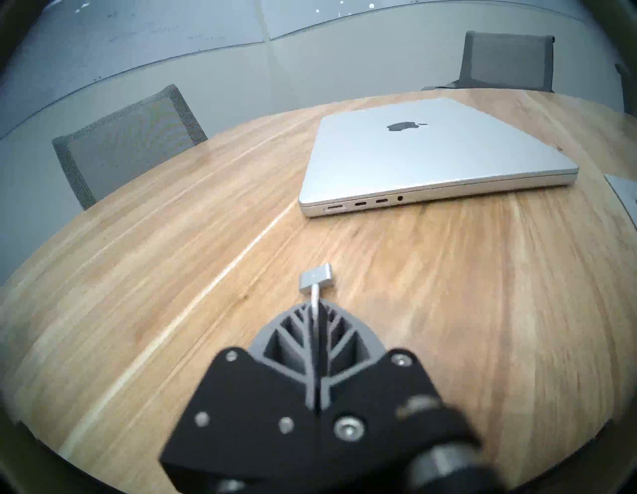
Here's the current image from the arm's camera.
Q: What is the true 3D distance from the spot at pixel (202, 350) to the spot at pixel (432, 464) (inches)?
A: Just about 4.4 inches.
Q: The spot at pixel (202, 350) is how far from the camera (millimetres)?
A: Roughly 115 millimetres.
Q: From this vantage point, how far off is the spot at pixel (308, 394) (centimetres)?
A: Roughly 6.2 centimetres from the viewpoint.
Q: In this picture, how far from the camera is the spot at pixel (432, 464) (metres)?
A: Roughly 0.039 metres.
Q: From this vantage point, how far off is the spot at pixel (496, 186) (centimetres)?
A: About 15.7 centimetres.
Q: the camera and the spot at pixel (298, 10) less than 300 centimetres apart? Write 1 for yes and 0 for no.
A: 1
